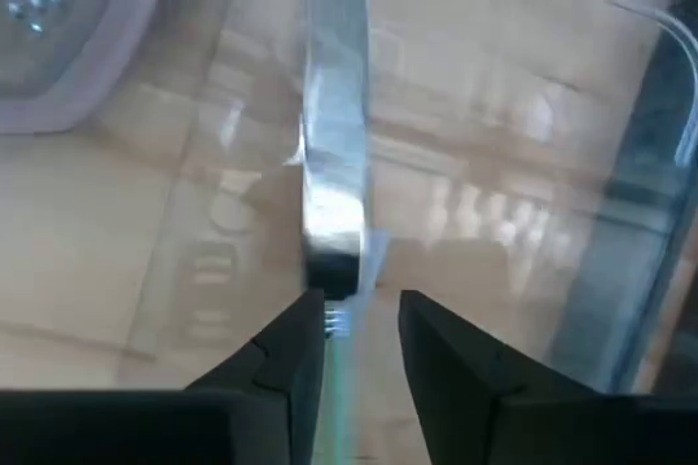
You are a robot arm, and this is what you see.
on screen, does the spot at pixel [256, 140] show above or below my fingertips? In the photo, the spot at pixel [256, 140] is above the fingertips.
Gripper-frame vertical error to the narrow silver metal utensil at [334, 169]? Go 3.3 centimetres up.
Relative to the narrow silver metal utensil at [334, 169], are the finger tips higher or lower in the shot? The finger tips are lower in the shot.
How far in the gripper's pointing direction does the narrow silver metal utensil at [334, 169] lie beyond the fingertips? I'd say 1.6 centimetres.
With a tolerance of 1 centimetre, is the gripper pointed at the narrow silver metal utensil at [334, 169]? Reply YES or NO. NO
